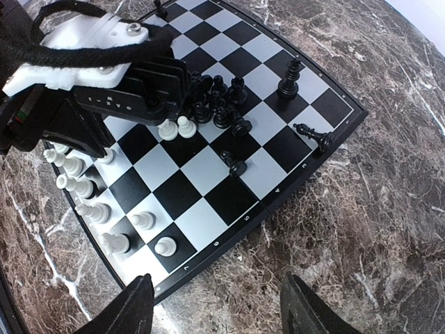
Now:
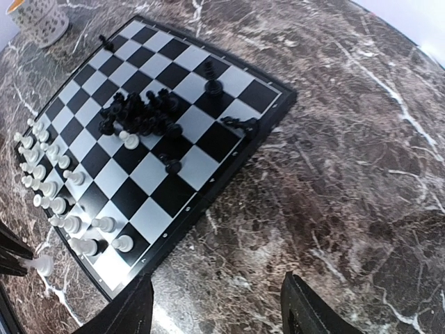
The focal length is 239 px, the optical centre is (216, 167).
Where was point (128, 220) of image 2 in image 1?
[173, 221]
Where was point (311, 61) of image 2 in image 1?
[378, 81]
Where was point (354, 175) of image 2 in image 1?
[404, 206]
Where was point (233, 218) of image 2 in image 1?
[289, 232]
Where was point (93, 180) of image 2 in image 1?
[132, 166]
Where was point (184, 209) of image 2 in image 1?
[243, 217]
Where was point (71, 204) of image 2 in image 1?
[100, 189]
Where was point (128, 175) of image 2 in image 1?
[179, 168]
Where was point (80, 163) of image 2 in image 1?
[116, 142]
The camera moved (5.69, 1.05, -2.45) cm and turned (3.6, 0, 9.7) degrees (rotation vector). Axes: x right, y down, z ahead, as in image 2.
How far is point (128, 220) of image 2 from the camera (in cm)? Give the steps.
In image 1: (173, 221)
Lens distortion: too large to triangulate
Estimated depth ≈ 21.2 cm
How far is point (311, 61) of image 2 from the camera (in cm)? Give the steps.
In image 1: (378, 81)
Lens distortion: too large to triangulate
Estimated depth ≈ 25.4 cm
